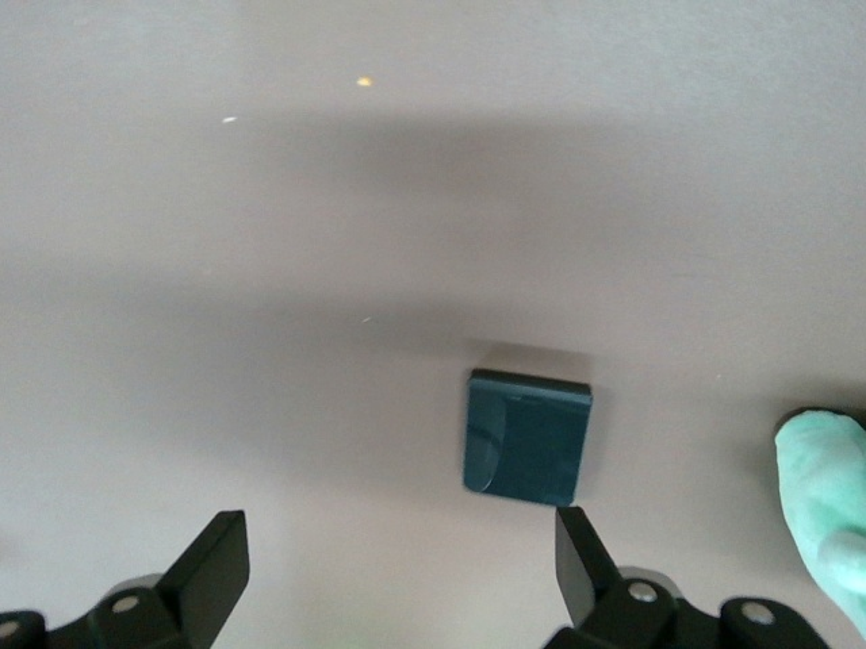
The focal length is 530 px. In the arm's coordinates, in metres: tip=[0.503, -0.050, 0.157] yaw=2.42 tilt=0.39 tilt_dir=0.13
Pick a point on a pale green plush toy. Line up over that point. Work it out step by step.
Pale green plush toy: at (819, 442)
Spot straight below the gripper: (484, 325)
Gap right in the image ≈ 0.174 m
Gap up in the image ≈ -0.037 m
Image right, in the arm's axes = (cos(yaw), sin(yaw)) = (cos(2.42), sin(2.42)) = (-0.751, 0.661)
Image up, in the arm's axes = (-sin(yaw), cos(yaw)) = (-0.661, -0.751)
Move = gap right · image right + gap up · image up = 0.174 · (-0.751, 0.661) + (-0.037) · (-0.661, -0.751) = (-0.106, 0.143) m
Target = tip + move = (0.503, -0.050) + (-0.106, 0.143) = (0.397, 0.093) m
Length of the move = √((-0.106)² + 0.143²) = 0.178 m
Lined up before the move (within 0.02 m)? 0.178 ≥ 0.02, so no
